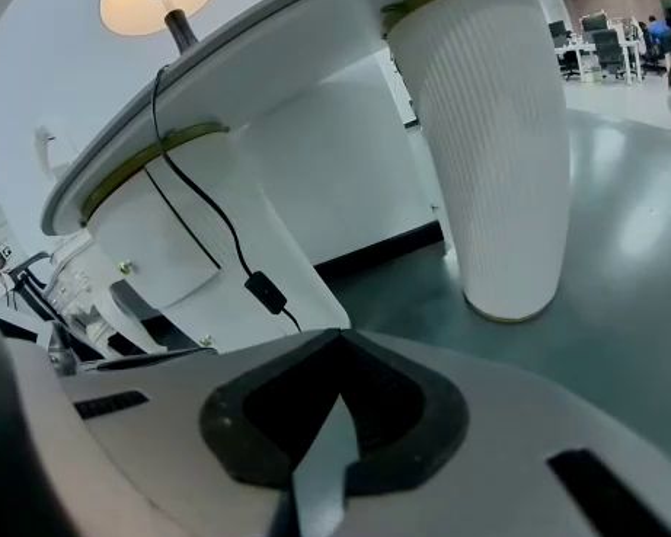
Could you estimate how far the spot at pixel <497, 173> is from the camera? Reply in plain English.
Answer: Depth: 10.9 inches.
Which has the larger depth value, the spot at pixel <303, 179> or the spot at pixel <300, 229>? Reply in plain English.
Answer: It would be the spot at pixel <300, 229>.
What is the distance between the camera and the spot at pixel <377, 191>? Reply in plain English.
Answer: That's 29.5 inches.
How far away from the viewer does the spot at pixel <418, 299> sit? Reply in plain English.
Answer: Looks like 28.4 inches.
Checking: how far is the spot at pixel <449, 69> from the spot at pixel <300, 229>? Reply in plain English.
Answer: Straight line: 28.9 inches.
